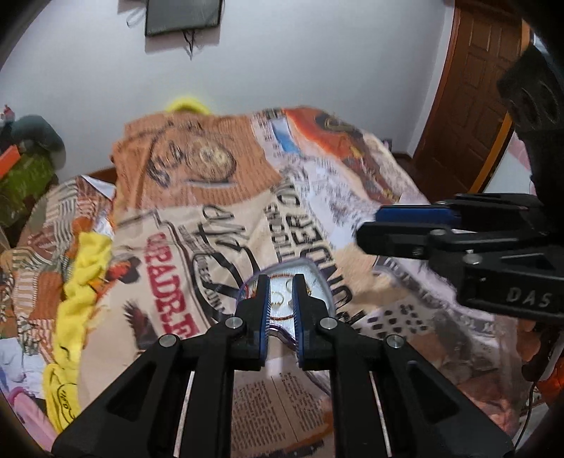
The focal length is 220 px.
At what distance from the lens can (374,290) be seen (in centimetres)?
21.8

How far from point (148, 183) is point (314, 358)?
0.435 meters

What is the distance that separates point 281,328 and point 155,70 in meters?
1.320

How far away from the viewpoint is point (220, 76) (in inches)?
38.63

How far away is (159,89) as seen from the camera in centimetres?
88.6

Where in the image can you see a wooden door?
(472, 105)

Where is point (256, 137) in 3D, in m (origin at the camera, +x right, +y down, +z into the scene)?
(-0.081, -0.273, 0.616)

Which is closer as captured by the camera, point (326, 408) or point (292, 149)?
point (326, 408)

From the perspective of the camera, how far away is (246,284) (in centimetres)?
21.9

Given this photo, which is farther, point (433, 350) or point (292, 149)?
point (292, 149)

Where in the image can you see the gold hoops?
(280,299)

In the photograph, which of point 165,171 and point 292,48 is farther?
point 292,48

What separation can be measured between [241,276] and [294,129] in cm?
54.8

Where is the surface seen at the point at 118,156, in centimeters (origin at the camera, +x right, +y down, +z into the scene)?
(-36.7, -15.8, 36.2)

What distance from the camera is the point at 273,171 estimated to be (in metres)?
0.509

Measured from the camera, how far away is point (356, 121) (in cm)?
151.1

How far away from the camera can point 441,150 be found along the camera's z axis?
1512 millimetres

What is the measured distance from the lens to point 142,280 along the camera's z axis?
21.0cm

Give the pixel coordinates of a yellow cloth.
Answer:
(81, 282)

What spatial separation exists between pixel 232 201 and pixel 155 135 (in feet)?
0.787
